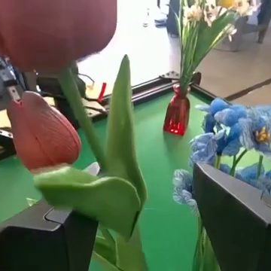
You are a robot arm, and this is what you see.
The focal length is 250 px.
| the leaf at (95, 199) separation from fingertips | 41 mm. |
